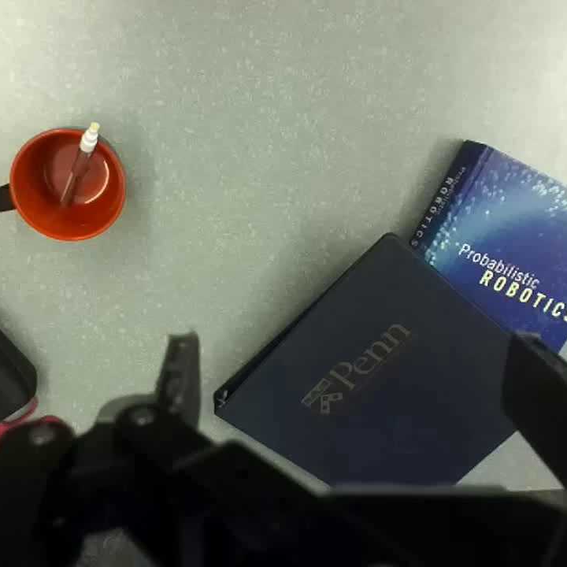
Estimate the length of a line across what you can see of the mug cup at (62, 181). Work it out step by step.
Actual size ≈ 9.4 cm
Opposite edges: (14, 160), (122, 208)
Apparent size = √((122 - 14)² + (208 - 160)²) = 118 px
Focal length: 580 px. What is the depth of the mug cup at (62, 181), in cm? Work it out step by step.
Depth = focal length × actual size / apparent size = 580 × 9.4 / 118 = 46.2 cm
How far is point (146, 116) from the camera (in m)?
0.53
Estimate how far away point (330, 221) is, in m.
0.59
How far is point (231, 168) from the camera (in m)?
0.55
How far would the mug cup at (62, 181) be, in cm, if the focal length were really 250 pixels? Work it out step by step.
Depth = focal length × actual size / apparent size = 250 × 9.4 / 118 = 19.9 cm
